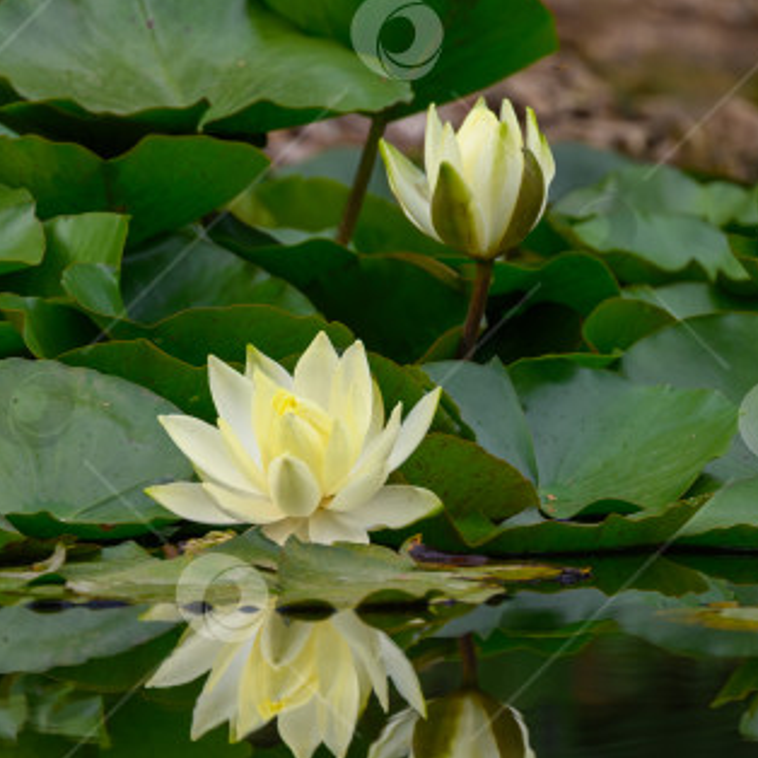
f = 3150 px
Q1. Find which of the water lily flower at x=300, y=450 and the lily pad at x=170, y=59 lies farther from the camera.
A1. The lily pad lies farther out.

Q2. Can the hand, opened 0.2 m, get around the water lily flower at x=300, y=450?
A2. Yes.

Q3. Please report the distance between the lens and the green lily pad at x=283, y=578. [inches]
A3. I'd say 50.9 in.

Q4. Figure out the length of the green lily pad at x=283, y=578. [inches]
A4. About 7.9 in.

